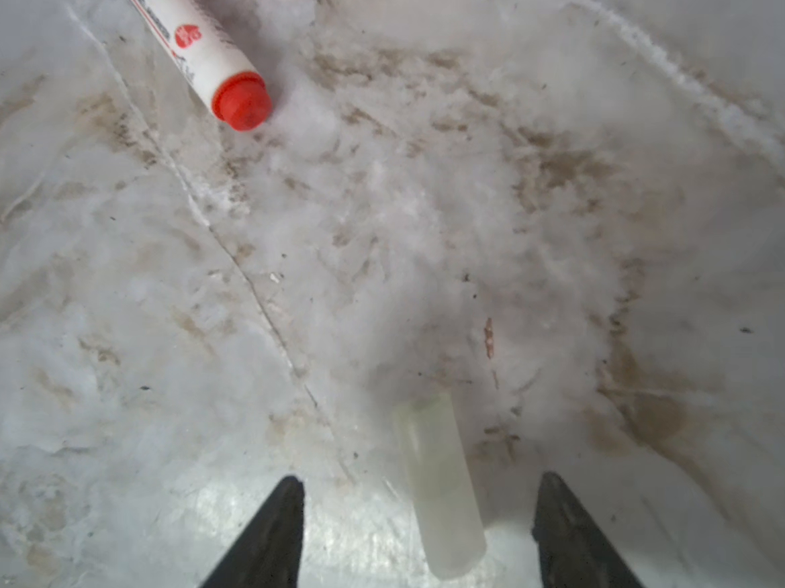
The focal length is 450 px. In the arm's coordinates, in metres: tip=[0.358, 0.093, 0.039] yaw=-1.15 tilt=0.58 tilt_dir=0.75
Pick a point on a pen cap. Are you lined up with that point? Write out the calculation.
Pen cap: pixel (439, 469)
Going straight down, the gripper lands at: (441, 459)
Offset right in the picture ~ 0.000 m
Offset up in the picture ~ -0.003 m
Picture right, in the arm's axes = (cos(yaw), sin(yaw)) = (cos(-1.15), sin(-1.15)) = (0.408, -0.913)
Picture up, in the arm's axes = (-sin(yaw), cos(yaw)) = (0.913, 0.408)
Move = offset right * picture right + offset up * picture up = 0.000 * (0.408, -0.913) + (-0.003) * (0.913, 0.408) = (-0.003, -0.001) m
Target = tip + move = (0.358, 0.093) + (-0.003, -0.001) = (0.355, 0.092) m
Distance to move = sqrt((-0.003)**2 + (-0.001)**2) = 0.003 m
Lined up (within 0.02 m)? 0.003 < 0.02, so yes
